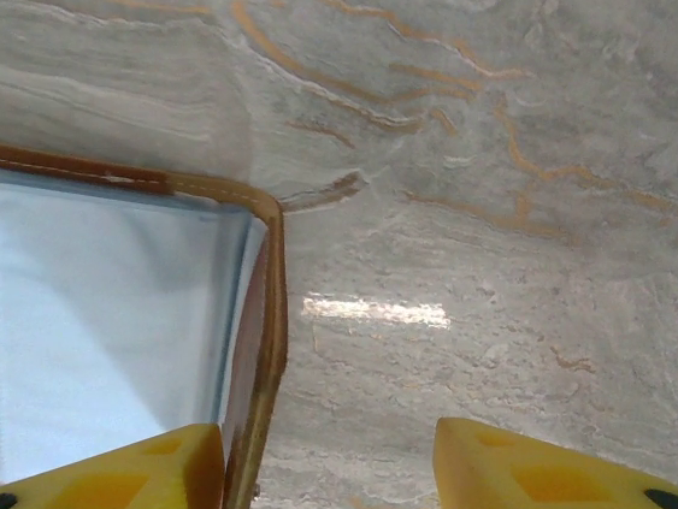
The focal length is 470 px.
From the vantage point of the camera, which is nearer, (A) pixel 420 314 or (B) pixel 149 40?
(B) pixel 149 40

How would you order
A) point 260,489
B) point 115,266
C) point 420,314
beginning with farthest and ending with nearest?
point 260,489 > point 420,314 > point 115,266

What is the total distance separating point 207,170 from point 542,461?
0.101 meters

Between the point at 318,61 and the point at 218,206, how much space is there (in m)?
0.045

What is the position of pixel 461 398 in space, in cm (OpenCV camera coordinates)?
(3.9, 4.6, 14.9)

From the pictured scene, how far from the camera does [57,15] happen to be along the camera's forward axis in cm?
11.3

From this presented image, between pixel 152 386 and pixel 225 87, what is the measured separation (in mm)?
80

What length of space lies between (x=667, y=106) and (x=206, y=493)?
13.2 cm

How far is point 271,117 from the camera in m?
0.120

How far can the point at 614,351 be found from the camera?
14.0cm

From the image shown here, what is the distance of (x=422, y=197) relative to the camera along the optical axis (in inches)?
4.94

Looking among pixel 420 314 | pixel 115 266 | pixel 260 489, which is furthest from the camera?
pixel 260 489

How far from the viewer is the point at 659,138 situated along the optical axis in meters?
0.117

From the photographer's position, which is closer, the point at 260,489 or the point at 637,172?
the point at 637,172

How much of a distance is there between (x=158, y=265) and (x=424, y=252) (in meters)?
0.070

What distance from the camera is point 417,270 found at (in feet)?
0.437

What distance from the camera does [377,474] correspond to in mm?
162

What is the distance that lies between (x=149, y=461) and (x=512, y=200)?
0.103m

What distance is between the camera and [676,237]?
0.414 feet

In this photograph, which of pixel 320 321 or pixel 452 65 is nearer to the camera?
pixel 452 65

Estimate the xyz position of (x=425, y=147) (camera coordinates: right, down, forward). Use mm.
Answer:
(22, -27, 121)

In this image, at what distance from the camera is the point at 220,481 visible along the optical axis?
90mm

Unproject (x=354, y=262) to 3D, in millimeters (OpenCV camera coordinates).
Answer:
(4, 2, 133)
